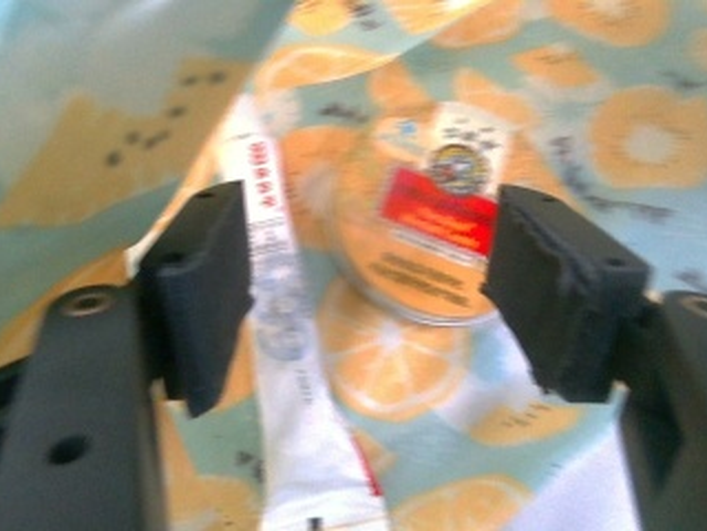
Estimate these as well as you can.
Which of the two, the spot at pixel (224,399) or the spot at pixel (699,304), is further from the camera?
the spot at pixel (224,399)
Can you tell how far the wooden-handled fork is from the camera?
not visible
Depth estimate for the spot at pixel (465,118), please.
15.1 cm
Which has the larger distance to the camera, the spot at pixel (319,299) or the long white packet?
the spot at pixel (319,299)
Distance of the round flat tin from the lens?
14.0 cm
